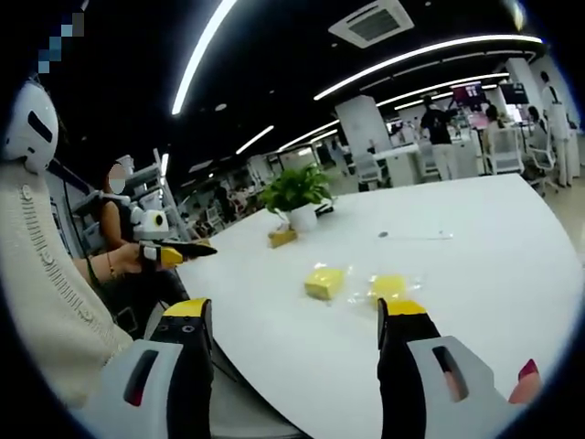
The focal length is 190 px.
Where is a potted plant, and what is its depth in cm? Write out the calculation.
Position in the image: (297, 189)
Opposite edges: (285, 214), (318, 169)
Span in the image = sqrt((318 - 285)^2 + (214 - 169)^2) = 56 px
Real span ≈ 28.2 cm
Distance from the camera = focal length * real span / span in the image = 190 * 28.2 / 56 = 95.7 cm
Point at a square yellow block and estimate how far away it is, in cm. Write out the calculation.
Position in the image: (324, 283)
Opposite edges: (304, 283), (341, 283)
Span in the image = 341 - 304 = 37 px
Real span ≈ 9.4 cm
Distance from the camera = focal length * real span / span in the image = 190 * 9.4 / 37 = 48.3 cm
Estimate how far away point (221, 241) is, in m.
1.489
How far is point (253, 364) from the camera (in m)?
0.310
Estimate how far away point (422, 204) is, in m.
0.713
